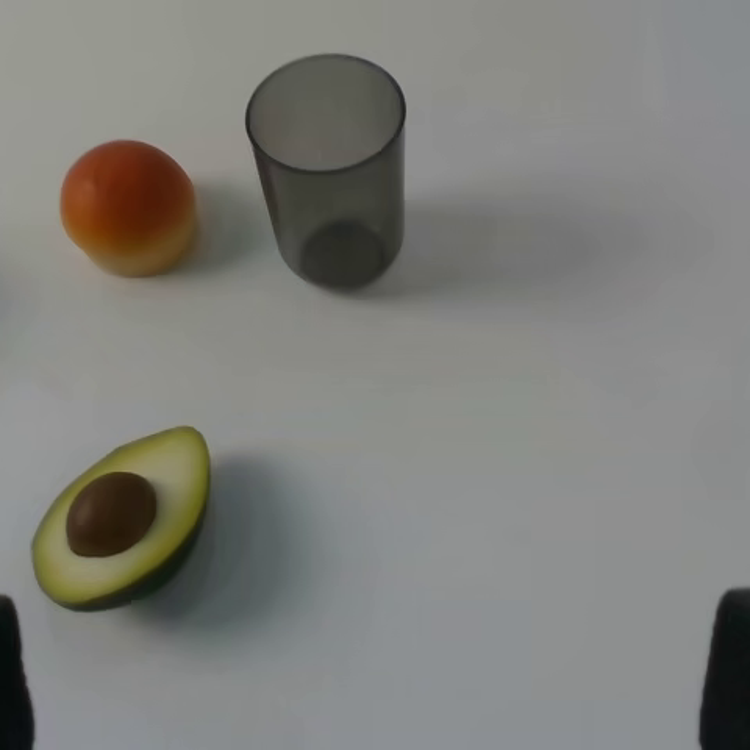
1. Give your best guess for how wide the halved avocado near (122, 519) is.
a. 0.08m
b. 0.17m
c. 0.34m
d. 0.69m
a.
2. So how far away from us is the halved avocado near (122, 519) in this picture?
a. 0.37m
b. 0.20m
a.
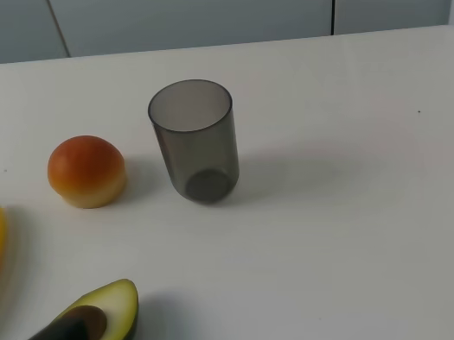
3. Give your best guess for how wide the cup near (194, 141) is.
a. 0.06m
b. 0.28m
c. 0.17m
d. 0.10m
a.
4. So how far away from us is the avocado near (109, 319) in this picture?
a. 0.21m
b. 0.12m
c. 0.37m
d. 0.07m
c.
